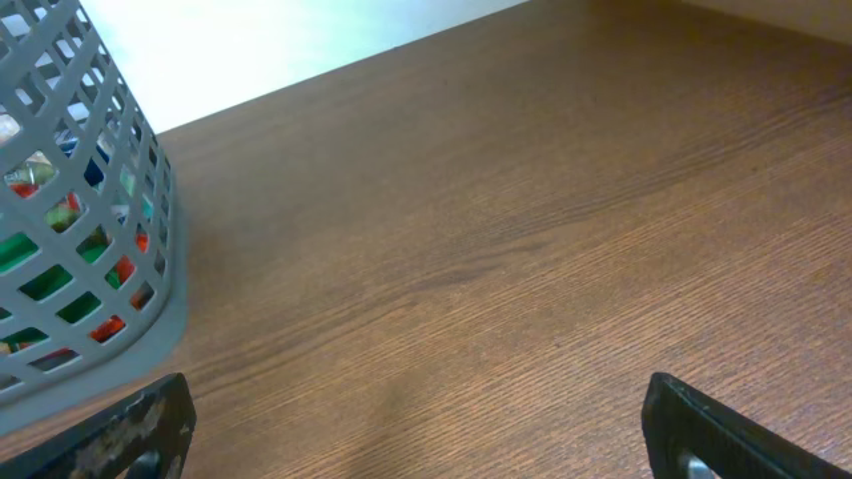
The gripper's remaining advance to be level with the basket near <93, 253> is 0.136 meters.
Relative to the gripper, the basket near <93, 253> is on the left.
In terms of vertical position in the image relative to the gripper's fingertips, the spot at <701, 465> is further down.
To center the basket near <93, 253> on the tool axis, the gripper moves 0.180 meters left and 0.033 meters down.
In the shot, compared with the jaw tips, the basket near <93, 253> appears higher.
